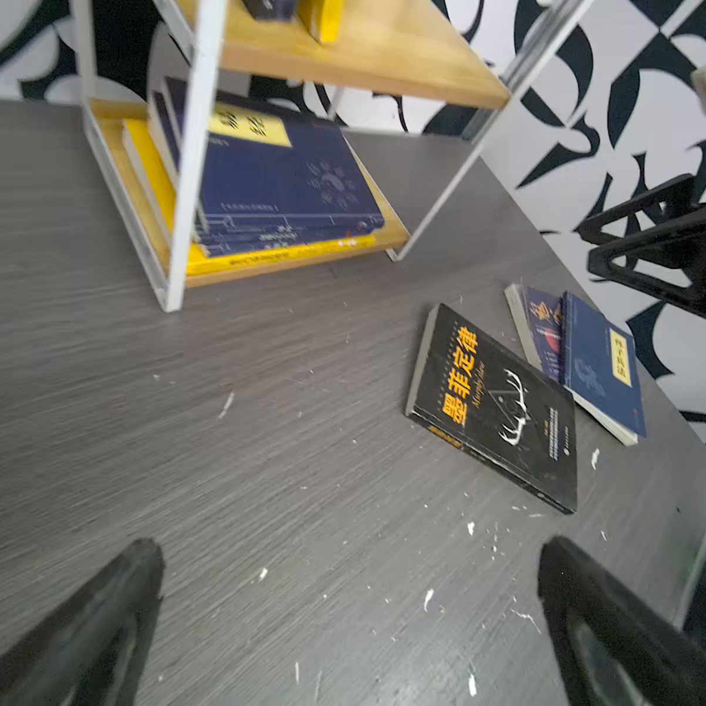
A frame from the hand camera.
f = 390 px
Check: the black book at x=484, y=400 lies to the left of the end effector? No.
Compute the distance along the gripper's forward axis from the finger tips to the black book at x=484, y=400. 29.3 centimeters.
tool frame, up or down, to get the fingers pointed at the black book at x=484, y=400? Down.
